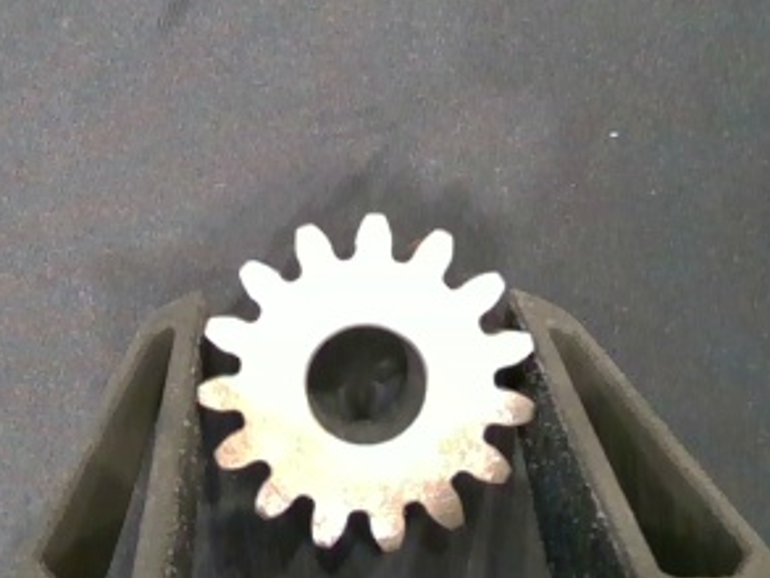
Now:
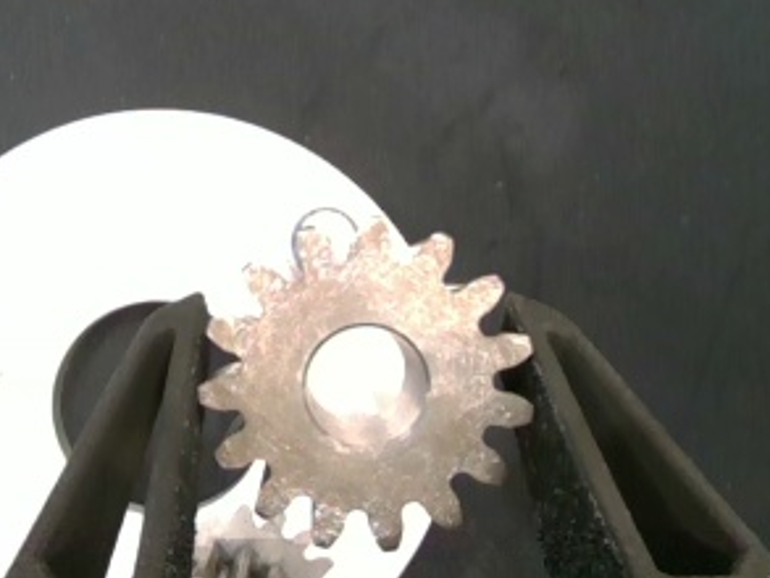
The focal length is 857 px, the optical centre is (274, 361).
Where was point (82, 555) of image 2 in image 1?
on the gripper
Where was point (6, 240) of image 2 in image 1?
out of view
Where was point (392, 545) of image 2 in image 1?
moved
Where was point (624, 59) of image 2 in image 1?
out of view
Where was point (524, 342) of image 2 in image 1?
on the gripper
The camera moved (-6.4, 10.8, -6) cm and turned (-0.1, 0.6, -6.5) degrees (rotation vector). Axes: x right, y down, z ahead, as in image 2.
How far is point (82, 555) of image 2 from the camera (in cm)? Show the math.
Match in image 1: it moves with the camera, so can't triangulate
Estimated depth ≈ 8.3 cm
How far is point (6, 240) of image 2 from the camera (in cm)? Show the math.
Match in image 1: out of view, so can't triangulate
Estimated depth ≈ 19.9 cm
